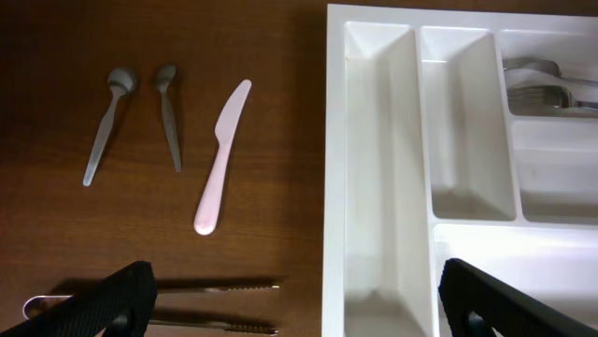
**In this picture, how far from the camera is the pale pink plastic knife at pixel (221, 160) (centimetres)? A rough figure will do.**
32 cm

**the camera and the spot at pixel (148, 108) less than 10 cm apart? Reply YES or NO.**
NO

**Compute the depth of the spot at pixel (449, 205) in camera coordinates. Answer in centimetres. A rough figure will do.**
31 cm

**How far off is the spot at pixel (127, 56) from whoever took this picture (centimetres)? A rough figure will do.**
35 cm

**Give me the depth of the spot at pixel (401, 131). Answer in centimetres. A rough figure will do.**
32 cm

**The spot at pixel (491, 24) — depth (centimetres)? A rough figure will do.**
31 cm

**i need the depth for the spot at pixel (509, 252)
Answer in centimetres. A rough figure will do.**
30 cm

